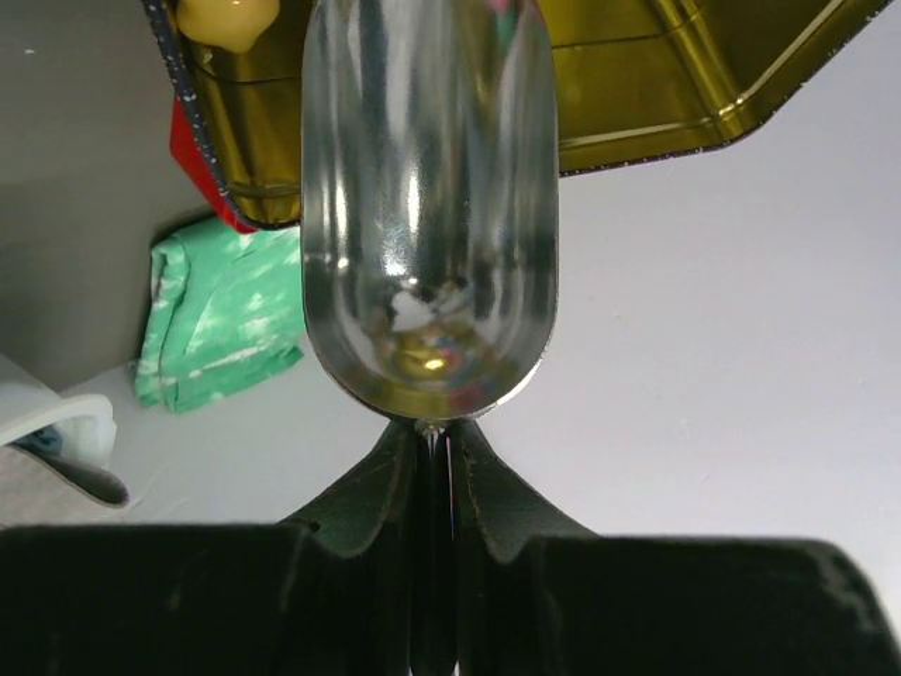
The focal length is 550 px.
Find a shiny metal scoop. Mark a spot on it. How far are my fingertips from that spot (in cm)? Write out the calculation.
Where the fingertips would meet: pixel (436, 417), depth ≈ 14.9 cm
Shiny metal scoop: pixel (430, 127), depth ≈ 11.4 cm
Ahead = object depth - fingertip depth = 11.4 - 14.9 = -3.5 cm
Right of the fingertips ≈ -0.1 cm
Down from the fingertips ≈ -6.5 cm
Straight-line distance = sqrt(ahead^2 + right^2 + down^2) = sqrt((-3.5)^2 + (-0.1)^2 + (-6.5)^2) = 7.4 cm
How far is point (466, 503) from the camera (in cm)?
8.5
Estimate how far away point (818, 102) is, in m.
0.383
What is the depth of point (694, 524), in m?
0.585
